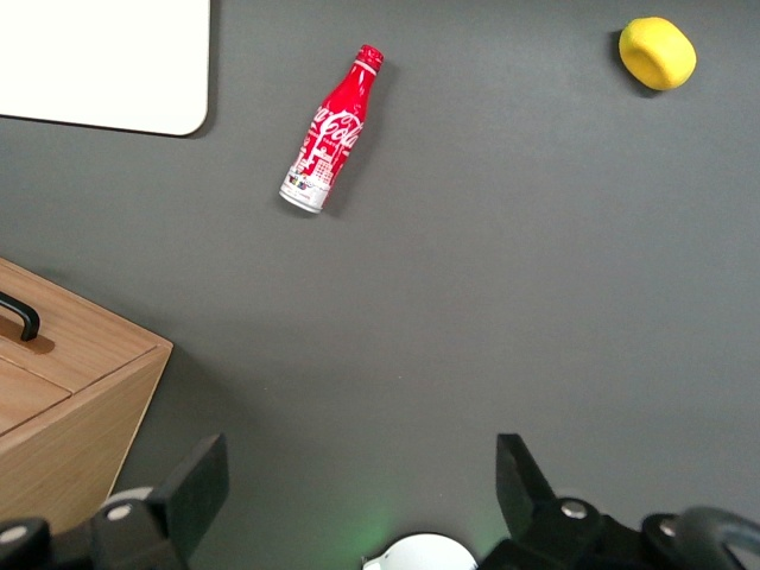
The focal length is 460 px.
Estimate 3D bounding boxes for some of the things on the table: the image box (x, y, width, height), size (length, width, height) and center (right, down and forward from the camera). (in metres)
- yellow lemon: [619, 17, 78, 73], [0.082, 0.049, 0.052], [0.289, -0.245, 0.482] m

